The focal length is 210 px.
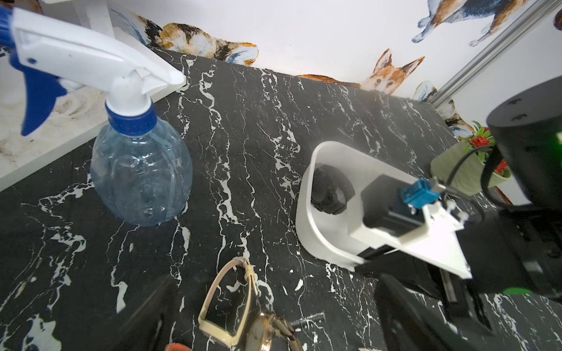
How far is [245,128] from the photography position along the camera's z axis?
0.360 metres

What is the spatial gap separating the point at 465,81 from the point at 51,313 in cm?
96.8

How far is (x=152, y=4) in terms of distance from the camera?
353 millimetres

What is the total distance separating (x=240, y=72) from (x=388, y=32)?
367 millimetres

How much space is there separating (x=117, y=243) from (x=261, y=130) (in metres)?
0.248

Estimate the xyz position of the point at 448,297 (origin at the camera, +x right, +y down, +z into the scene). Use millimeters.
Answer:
(127, 86, 165)

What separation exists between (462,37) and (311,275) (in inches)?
27.33

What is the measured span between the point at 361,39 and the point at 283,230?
1.521ft

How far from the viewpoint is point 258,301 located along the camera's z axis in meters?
0.241

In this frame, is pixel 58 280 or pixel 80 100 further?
pixel 80 100

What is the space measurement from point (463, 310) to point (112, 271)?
300 millimetres

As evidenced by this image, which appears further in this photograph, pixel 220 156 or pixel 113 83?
pixel 220 156

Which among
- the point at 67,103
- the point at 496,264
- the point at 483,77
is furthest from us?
the point at 483,77

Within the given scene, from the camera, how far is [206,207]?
0.270 m

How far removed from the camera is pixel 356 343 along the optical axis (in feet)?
0.843

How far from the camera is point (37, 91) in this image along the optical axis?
0.112 meters

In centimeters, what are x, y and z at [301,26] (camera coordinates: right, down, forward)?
(4.3, -29.9, 43.8)

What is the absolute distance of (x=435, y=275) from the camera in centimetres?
18.2

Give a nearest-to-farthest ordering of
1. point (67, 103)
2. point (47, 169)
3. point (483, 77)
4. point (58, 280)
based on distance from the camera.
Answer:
point (58, 280), point (47, 169), point (67, 103), point (483, 77)

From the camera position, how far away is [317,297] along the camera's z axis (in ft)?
0.873

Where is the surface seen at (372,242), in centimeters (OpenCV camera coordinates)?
(6.8, 4.6, 15.8)

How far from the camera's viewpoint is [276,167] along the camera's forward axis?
0.342 m

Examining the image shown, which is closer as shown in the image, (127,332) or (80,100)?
(127,332)
